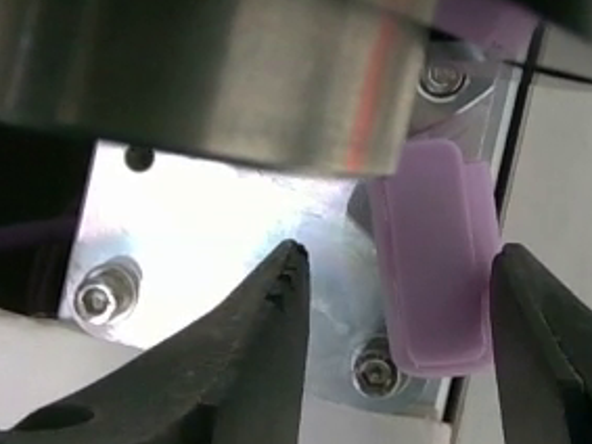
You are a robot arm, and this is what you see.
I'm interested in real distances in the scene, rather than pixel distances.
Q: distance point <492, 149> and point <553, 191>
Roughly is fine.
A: 15 millimeters
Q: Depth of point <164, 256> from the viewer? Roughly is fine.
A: 178 millimeters
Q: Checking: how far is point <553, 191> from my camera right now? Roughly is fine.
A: 167 millimeters
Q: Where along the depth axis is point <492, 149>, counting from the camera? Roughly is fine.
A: 167 millimeters
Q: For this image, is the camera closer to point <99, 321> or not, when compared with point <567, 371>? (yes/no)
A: no
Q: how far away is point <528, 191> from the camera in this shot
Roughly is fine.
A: 168 millimeters
